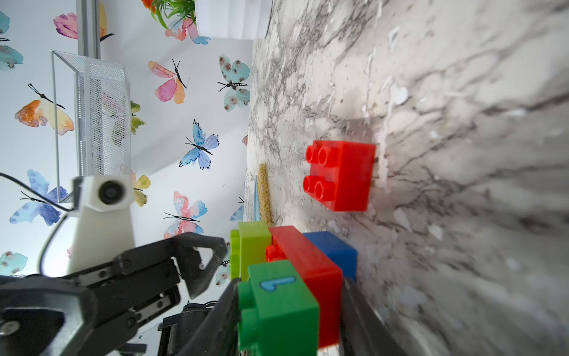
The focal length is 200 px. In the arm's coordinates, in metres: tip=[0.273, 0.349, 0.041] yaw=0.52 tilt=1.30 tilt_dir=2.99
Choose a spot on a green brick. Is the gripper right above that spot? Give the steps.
Green brick: pixel (277, 327)
Spot straight below the gripper: (345, 283)
Error right in the image ≈ 0.032 m (as if seen from straight overhead; perspective puts the point's pixel left of the landing spot)
Error up in the image ≈ 0.002 m
Image right, in the arm's axes = (cos(yaw), sin(yaw)) = (cos(0.52), sin(0.52)) = (0.868, 0.497)
Image up, in the arm's axes = (-sin(yaw), cos(yaw)) = (-0.497, 0.868)
Move = error right × image right + error up × image up = 0.032 × (0.868, 0.497) + 0.002 × (-0.497, 0.868) = (0.027, 0.018) m
Target = tip + move = (0.273, 0.349) + (0.027, 0.018) = (0.300, 0.367) m
Distance to move = √(0.027² + 0.018²) = 0.032 m
Lined up (within 0.02 m)? 0.032 ≥ 0.02, so no
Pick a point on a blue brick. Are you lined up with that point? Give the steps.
Blue brick: pixel (338, 251)
Spot straight below the gripper: (345, 283)
Error right in the image ≈ 0.002 m
Error up in the image ≈ 0.015 m
Image right, in the arm's axes = (cos(yaw), sin(yaw)) = (cos(0.52), sin(0.52)) = (0.868, 0.497)
Image up, in the arm's axes = (-sin(yaw), cos(yaw)) = (-0.497, 0.868)
Move = error right × image right + error up × image up = 0.002 × (0.868, 0.497) + 0.015 × (-0.497, 0.868) = (-0.006, 0.014) m
Target = tip + move = (0.273, 0.349) + (-0.006, 0.014) = (0.267, 0.363) m
Distance to move = √((-0.006)² + 0.014²) = 0.015 m
Lined up (within 0.02 m)? 0.015 < 0.02, so yes
